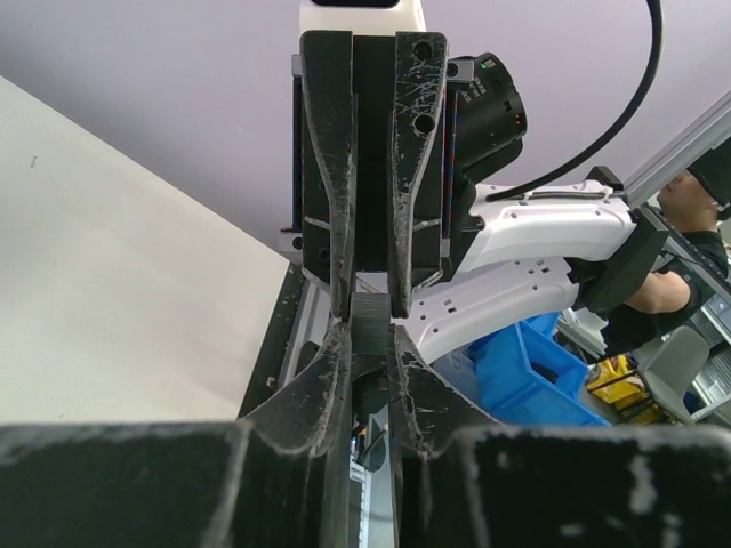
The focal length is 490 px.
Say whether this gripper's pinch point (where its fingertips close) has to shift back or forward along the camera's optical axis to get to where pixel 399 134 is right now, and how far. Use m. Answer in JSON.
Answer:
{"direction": "forward", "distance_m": 0.036}

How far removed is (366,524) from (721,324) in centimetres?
442.3

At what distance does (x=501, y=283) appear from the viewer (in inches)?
18.97

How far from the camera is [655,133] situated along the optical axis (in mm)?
711

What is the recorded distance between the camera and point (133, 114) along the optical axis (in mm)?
690

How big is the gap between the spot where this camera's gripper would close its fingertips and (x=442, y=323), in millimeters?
337

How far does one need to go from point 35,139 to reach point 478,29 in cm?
55.5

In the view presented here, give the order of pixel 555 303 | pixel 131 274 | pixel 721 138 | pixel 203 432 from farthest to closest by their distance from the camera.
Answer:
1. pixel 721 138
2. pixel 131 274
3. pixel 555 303
4. pixel 203 432

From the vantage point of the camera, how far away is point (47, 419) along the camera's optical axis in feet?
1.27

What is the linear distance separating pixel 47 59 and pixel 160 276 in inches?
13.84

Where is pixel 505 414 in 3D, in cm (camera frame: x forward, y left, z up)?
(78.2, -22.5, -22.6)

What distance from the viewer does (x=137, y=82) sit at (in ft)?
2.19

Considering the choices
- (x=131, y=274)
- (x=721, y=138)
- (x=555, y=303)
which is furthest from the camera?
(x=721, y=138)

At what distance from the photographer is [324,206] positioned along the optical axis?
21.0 centimetres

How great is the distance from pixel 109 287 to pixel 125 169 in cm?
21.4

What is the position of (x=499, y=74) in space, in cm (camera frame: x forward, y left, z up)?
(27.7, -7.6, 11.3)

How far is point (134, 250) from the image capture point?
1.852 feet

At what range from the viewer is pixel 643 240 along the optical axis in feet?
1.38

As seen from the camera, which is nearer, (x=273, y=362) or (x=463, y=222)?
(x=463, y=222)

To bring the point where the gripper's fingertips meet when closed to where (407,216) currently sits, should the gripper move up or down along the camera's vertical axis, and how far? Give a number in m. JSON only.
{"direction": "up", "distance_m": 0.037}

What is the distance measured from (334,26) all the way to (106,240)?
1.430ft

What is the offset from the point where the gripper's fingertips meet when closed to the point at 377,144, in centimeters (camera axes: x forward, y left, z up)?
(6.6, -0.4, 7.5)

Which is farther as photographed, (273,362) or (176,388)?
(273,362)

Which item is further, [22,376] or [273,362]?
[273,362]

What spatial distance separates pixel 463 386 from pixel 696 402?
13.043 ft

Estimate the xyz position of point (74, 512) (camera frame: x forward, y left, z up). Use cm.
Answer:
(3.1, 1.8, -1.5)

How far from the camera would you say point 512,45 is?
636mm
